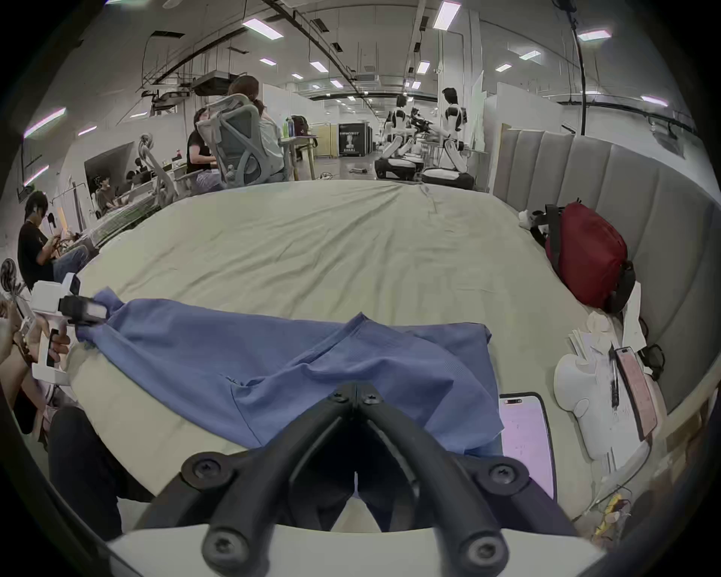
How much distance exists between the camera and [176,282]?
310 millimetres

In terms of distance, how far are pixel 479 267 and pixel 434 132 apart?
2906 mm

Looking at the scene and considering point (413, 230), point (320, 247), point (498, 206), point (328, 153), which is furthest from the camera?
point (328, 153)

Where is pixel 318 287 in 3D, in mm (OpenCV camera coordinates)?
(-60, -1, 301)

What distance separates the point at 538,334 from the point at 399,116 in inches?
150.13

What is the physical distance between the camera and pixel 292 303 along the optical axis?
0.28 m

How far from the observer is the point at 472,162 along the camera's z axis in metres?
2.74

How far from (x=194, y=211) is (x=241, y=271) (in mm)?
714

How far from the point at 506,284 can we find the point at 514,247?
7.37 inches

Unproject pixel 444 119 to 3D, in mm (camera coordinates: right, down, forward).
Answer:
(1069, -2167, 2047)

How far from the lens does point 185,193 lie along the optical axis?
1301 mm

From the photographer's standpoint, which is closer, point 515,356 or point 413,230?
point 515,356

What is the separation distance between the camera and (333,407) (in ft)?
0.26

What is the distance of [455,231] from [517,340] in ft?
1.06

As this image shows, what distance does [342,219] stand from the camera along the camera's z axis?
50.9 cm

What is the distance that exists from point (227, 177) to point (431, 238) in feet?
4.81

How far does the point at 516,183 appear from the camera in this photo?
65.2 cm

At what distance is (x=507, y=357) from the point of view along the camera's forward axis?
20.4 centimetres

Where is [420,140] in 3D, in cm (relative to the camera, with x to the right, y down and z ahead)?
(103.0, -255.3, 303.3)

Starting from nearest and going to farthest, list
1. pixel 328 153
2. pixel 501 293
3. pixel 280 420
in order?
pixel 280 420
pixel 501 293
pixel 328 153

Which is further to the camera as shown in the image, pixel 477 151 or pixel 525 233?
pixel 477 151

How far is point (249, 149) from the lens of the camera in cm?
107.3

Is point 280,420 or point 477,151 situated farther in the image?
point 477,151
